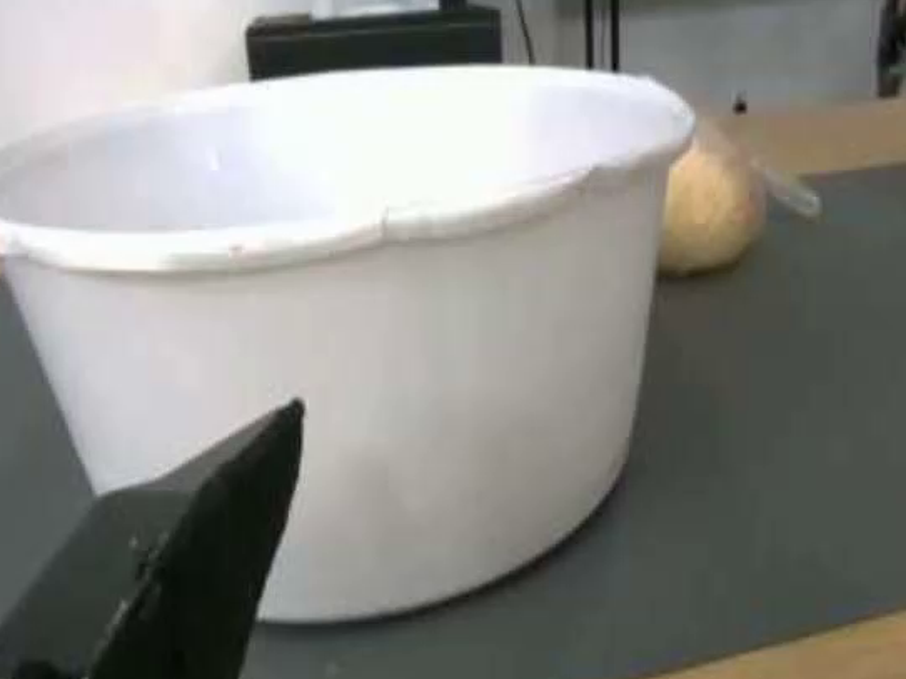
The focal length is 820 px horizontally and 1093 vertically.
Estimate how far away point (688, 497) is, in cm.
29.1
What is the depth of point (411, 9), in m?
0.681
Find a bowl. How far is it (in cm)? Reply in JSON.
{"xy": [332, 317], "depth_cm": 19.2}
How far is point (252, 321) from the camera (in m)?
0.189
